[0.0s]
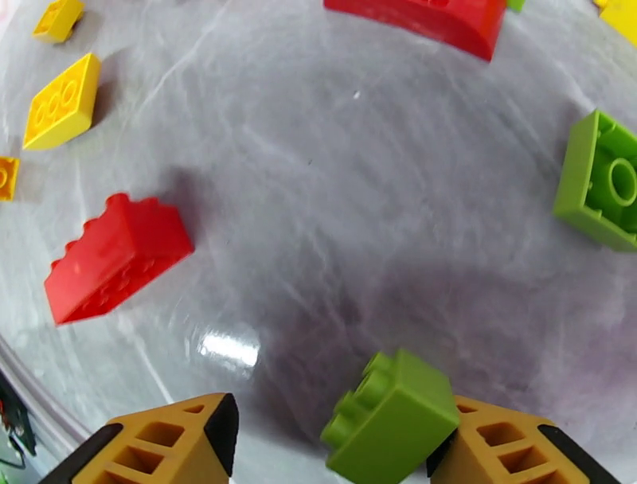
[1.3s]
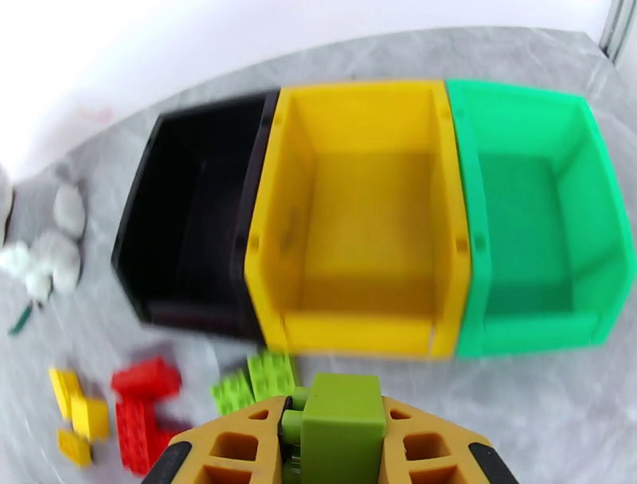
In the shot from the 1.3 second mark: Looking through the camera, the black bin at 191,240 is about 29 centimeters away.
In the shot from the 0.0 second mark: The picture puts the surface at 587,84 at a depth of 8 centimeters.
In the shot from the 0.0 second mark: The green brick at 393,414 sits 7 centimeters from the camera.
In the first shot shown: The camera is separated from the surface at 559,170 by 9 centimeters.
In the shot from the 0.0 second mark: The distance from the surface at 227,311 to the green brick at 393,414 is 7 centimeters.
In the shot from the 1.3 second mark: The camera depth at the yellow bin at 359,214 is 26 centimeters.
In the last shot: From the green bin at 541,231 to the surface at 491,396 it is 13 centimeters.
